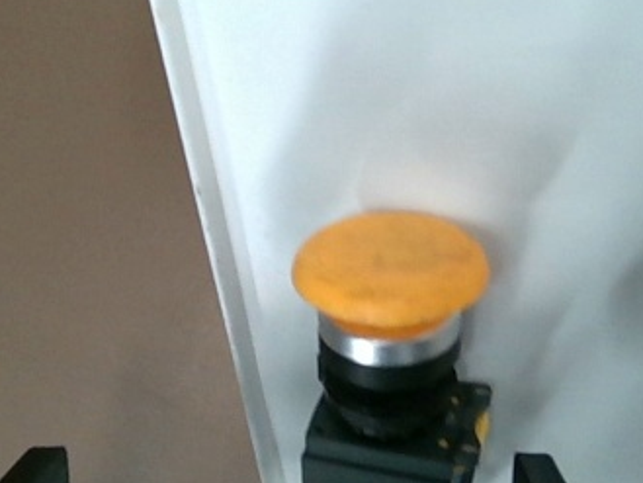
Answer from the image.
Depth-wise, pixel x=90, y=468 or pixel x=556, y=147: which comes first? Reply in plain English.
Closer: pixel x=556, y=147
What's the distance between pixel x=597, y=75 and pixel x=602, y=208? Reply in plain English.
The distance is about 0.029 meters.
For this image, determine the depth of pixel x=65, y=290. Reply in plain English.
It's 0.490 meters away.
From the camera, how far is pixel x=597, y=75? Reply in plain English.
I'd estimate 0.149 meters.
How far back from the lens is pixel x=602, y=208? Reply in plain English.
0.161 meters from the camera.
